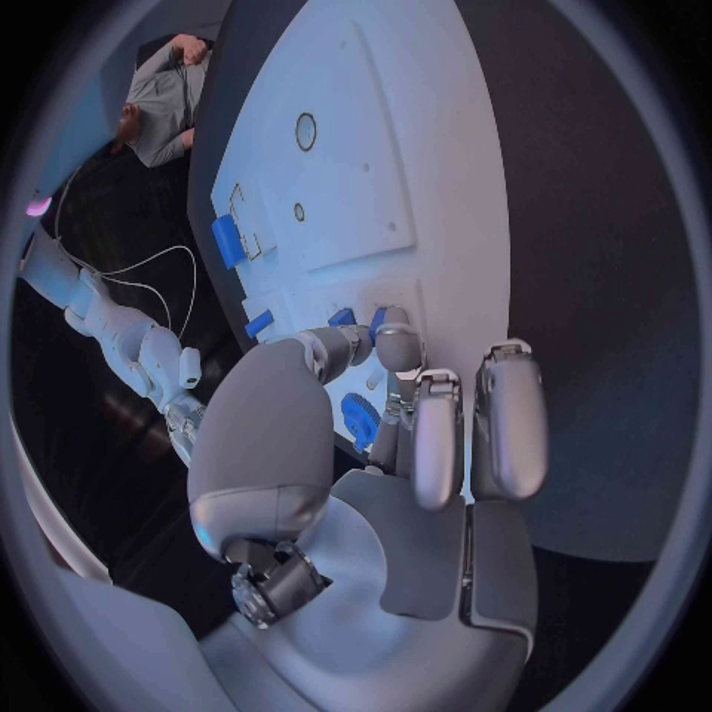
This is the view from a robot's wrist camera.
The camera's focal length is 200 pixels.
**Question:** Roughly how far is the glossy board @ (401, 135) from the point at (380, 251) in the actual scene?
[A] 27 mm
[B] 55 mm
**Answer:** B

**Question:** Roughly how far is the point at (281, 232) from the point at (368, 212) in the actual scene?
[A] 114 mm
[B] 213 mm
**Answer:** A

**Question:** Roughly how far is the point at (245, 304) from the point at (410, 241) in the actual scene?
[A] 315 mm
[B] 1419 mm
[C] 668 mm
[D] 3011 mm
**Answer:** A

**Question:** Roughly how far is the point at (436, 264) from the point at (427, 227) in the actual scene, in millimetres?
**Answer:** 17 mm

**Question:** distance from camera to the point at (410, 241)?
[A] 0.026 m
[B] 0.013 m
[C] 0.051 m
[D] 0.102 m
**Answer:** D

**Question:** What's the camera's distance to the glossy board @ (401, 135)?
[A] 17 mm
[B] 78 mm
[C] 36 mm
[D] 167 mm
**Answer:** B

